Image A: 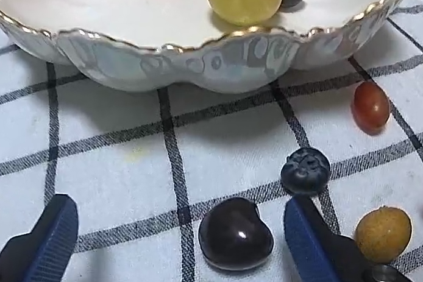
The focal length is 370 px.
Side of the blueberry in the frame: right.
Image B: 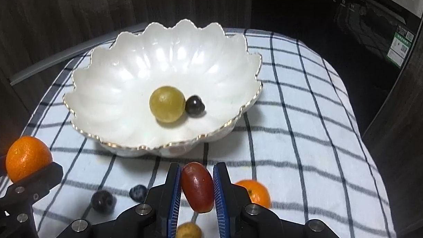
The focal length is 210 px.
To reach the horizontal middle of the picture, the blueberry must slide right.
